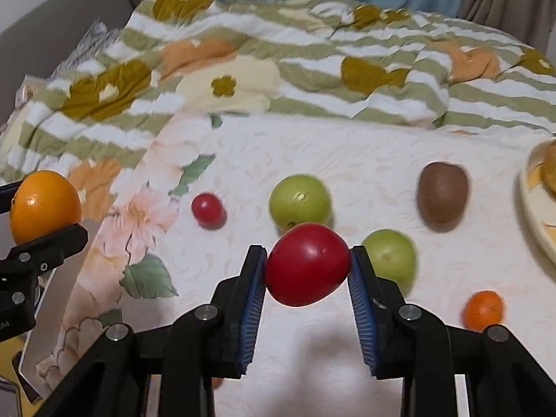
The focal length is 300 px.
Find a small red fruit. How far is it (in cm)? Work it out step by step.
Position in the image: (208, 209)
Endpoints: (194, 219), (223, 204)
Span in pixels = √((223 − 194)² + (219 − 204)²) = 33 px
Physical span ≈ 3.1 cm
Depth = focal length × physical span / span in pixels = 300 × 3.1 / 33 = 28.2 cm
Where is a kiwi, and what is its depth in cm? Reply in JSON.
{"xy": [443, 193], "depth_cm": 24.6}
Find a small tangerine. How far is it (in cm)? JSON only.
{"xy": [484, 308], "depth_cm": 18.4}
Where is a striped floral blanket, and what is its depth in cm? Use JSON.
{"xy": [329, 66], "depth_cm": 72.0}
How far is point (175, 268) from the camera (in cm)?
25.5
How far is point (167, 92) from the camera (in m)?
0.74
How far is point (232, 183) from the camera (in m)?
0.32
